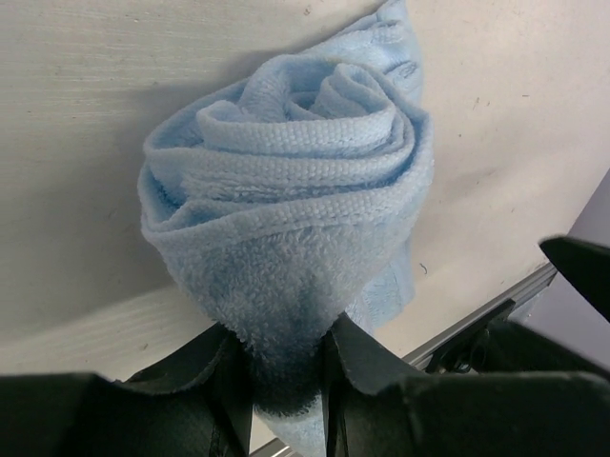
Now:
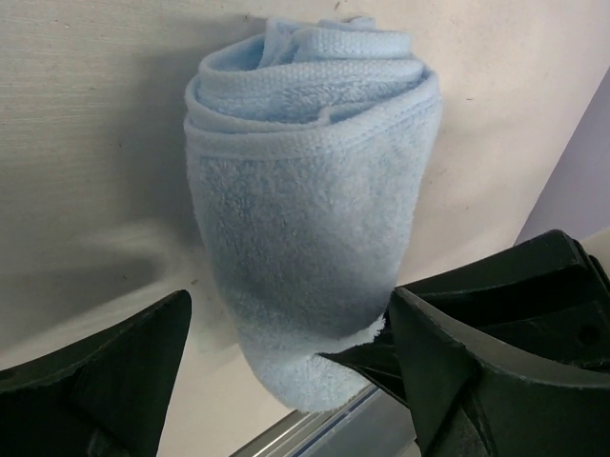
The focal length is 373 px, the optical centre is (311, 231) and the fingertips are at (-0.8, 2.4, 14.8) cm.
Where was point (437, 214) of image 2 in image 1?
[480, 216]
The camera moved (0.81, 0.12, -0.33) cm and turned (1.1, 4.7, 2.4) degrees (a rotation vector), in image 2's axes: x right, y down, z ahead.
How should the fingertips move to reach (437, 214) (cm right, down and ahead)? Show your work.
In image 1: (480, 216)
Lens distortion: small
Without the rotation = (480, 216) rotated by (-1.1, -4.7, -2.4) degrees = (444, 217)
Shift in x = 444 - 437 = 7 px, too small to triangulate
Depth by eye ~ 33.3 cm
Right of the camera = (x - centre x) * depth / focal length = (437 - 311) * 33.3 / 373 = 11.2 cm
Down from the camera = (y - centre y) * depth / focal length = (214 - 231) * 33.3 / 373 = -1.5 cm
Offset = (right, down, depth) - fingertips = (11.2, -1.5, 33.3) - (-0.8, 2.4, 14.8) = (12.0, -3.9, 18.5) cm
If I closed now, would that point be between the fingertips? no
